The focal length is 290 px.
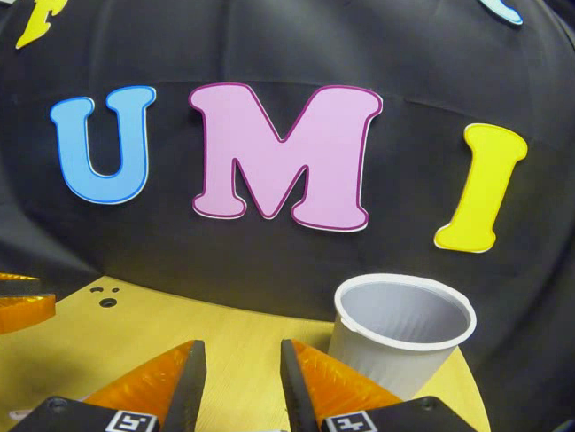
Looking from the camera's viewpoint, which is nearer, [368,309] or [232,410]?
[232,410]

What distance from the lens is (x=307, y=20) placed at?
0.403 meters

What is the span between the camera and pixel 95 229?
666mm

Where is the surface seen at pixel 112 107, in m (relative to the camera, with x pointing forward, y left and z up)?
(0.503, 0.382, 0.282)

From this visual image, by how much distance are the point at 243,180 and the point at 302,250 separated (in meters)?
0.211

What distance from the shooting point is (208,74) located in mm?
466

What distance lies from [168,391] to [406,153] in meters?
0.532

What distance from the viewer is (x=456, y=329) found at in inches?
14.95

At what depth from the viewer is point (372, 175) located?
51.9 centimetres

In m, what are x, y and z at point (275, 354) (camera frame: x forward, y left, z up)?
(0.551, 0.015, -0.340)

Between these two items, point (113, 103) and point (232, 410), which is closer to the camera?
point (232, 410)

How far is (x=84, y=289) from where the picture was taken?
2.328ft

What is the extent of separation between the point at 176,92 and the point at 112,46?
0.771ft

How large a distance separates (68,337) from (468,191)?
978 mm

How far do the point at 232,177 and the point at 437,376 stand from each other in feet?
2.231

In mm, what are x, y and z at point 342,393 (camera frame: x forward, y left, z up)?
(91, -25, -79)

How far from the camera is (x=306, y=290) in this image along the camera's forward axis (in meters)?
0.654

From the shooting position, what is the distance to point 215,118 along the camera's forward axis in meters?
0.501

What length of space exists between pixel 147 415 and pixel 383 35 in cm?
60.4

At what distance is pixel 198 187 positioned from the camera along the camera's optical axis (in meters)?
0.574

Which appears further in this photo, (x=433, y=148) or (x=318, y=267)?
(x=318, y=267)
